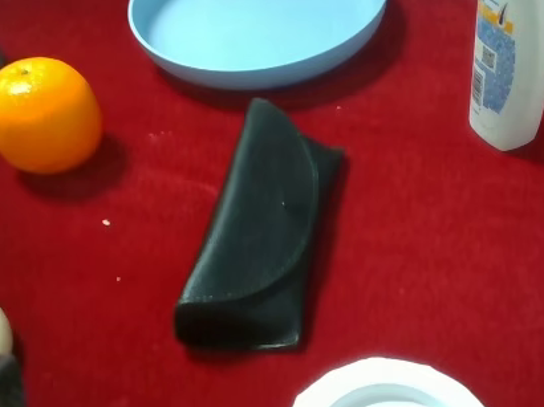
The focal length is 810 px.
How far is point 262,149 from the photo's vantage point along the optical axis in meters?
0.506

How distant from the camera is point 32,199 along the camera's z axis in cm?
55.9

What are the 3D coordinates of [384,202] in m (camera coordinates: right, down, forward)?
(0.073, -0.001, 0.519)

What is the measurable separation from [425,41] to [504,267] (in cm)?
22.9

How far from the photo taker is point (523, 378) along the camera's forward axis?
16.56 inches

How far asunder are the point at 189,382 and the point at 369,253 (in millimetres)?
132

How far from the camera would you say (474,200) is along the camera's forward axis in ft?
1.675

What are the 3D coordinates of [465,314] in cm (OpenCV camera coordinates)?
(10.9, 6.3, 45.2)

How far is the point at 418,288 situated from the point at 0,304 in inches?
9.89

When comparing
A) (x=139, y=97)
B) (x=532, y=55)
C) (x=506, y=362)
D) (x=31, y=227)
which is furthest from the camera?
(x=139, y=97)

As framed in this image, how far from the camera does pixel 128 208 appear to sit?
542mm

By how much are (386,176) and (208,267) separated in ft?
0.492

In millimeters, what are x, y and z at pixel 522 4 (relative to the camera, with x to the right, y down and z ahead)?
(143, -114, 458)

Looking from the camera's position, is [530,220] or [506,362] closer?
[506,362]

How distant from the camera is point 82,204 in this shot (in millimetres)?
550

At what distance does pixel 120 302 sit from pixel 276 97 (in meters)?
0.203

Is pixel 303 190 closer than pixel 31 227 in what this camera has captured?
Yes

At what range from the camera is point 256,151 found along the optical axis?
1.653 feet

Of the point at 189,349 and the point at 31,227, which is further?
the point at 31,227

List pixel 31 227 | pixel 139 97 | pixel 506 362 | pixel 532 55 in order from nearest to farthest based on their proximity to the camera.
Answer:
pixel 506 362, pixel 532 55, pixel 31 227, pixel 139 97

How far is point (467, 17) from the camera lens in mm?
646

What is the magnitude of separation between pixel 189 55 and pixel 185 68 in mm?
55

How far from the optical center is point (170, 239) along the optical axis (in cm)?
51.9
